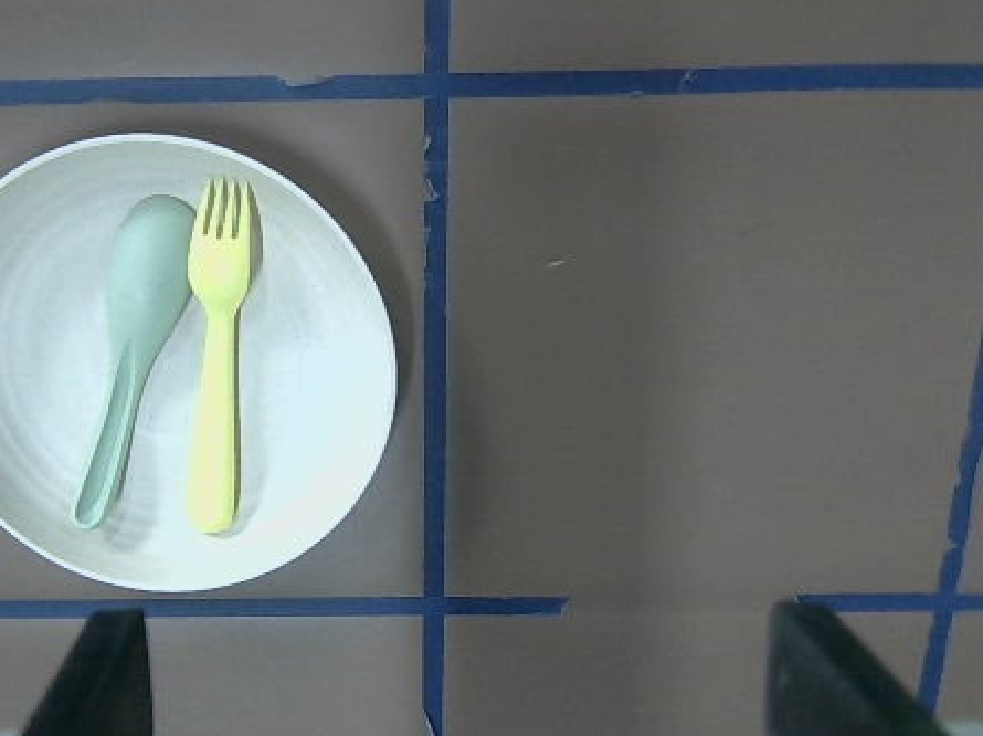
How far should the hand move laterally to line up with the spoon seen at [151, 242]? Tell me briefly.

Looks like 0.112 meters to the left.

Homework: given the wrist camera view, must the robot's hand move up or down to point directly at the spoon? Answer in a sentence.

Move up in the image.

Give me the range from the camera to the spoon. Tell me briefly.

About 0.422 meters.

